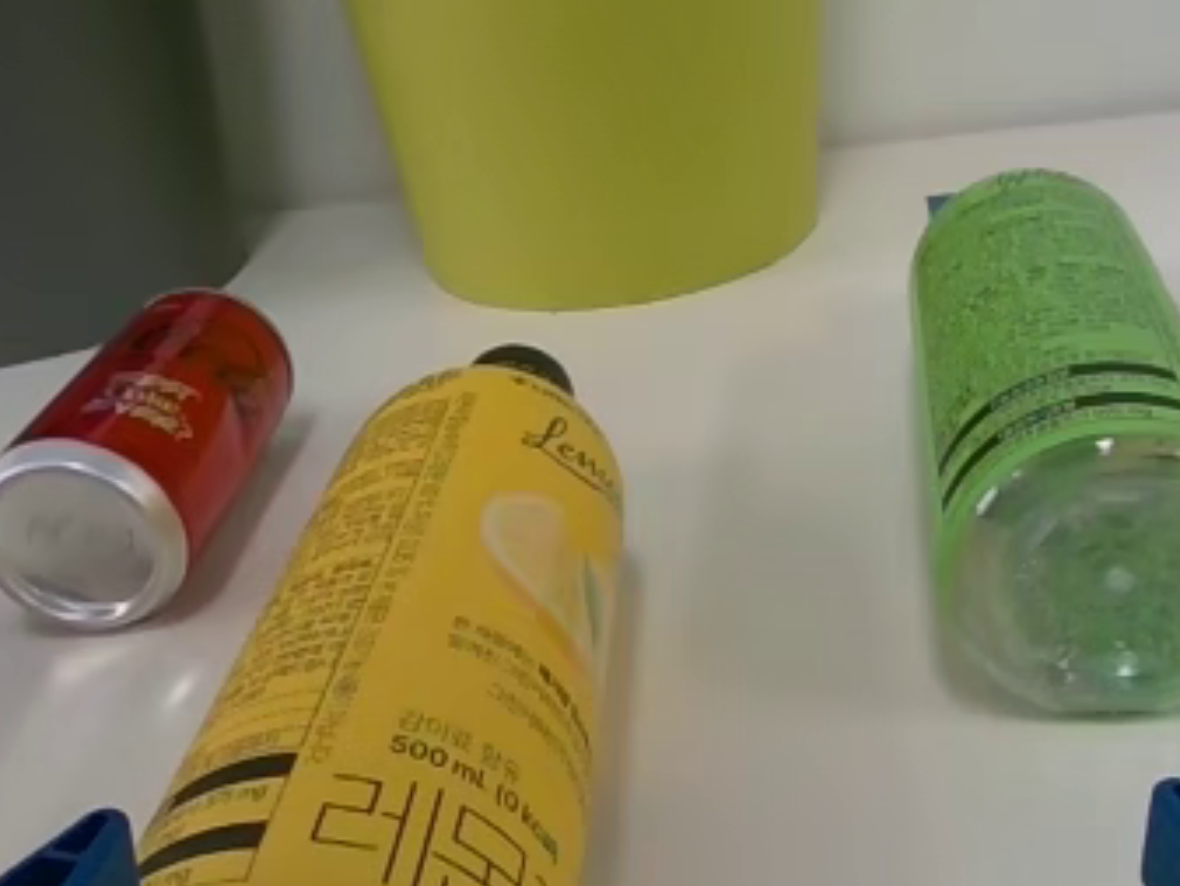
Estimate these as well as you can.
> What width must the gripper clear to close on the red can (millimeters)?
Best guess: 51mm.
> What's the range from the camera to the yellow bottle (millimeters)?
It's roughly 186mm from the lens.
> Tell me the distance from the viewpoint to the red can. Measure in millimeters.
The camera is 328mm from the red can.
